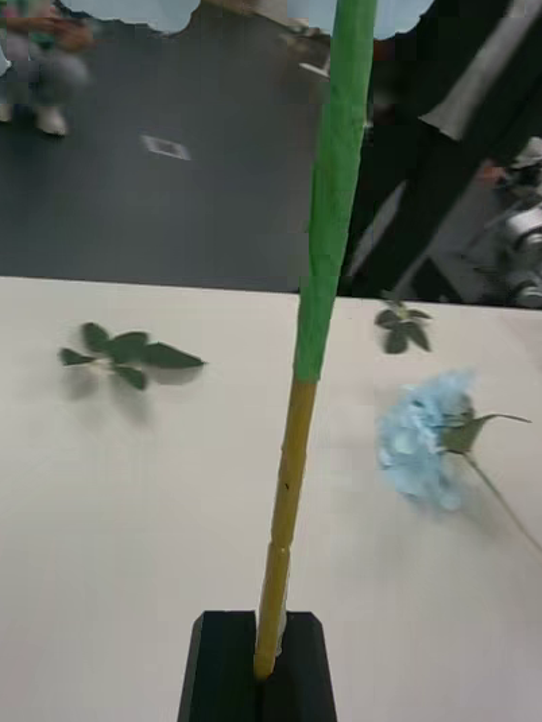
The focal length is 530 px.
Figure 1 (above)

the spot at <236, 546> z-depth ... 42.7 centimetres
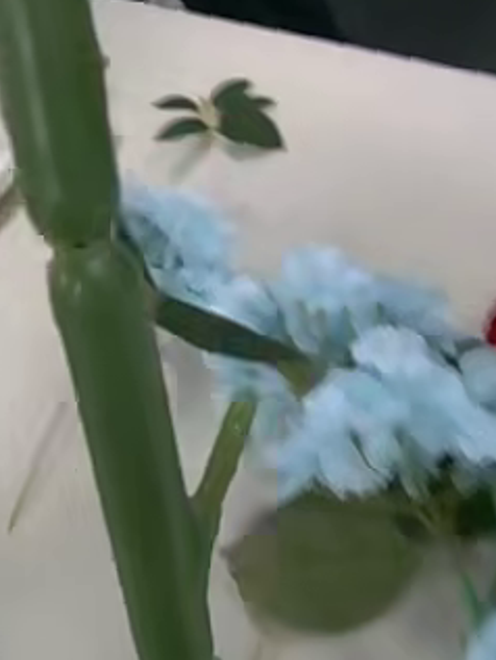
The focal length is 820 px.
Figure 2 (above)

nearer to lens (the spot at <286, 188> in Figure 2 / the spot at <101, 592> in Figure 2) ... The spot at <101, 592> in Figure 2
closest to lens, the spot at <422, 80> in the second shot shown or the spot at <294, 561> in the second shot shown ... The spot at <294, 561> in the second shot shown
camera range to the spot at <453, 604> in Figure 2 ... 43.1 centimetres
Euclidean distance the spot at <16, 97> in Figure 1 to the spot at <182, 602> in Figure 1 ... 214.6 centimetres
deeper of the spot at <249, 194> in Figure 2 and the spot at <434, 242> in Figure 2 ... The spot at <249, 194> in Figure 2
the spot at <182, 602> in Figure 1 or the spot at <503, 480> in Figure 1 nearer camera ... The spot at <182, 602> in Figure 1
